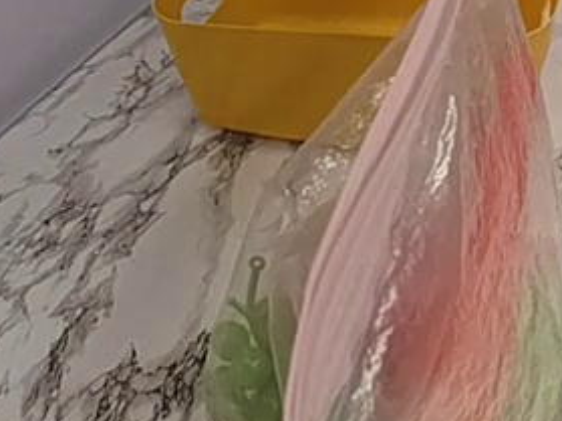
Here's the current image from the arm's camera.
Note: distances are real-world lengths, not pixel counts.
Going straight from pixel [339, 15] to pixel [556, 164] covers 10.9in.
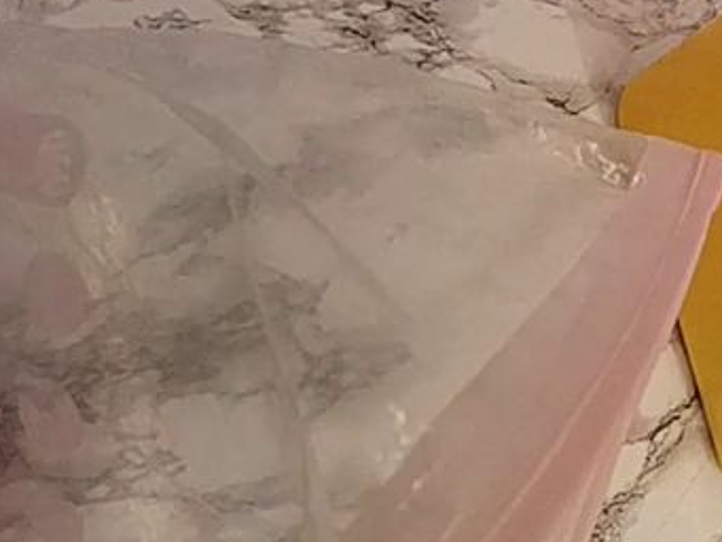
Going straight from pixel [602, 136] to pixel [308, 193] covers 7.7in.
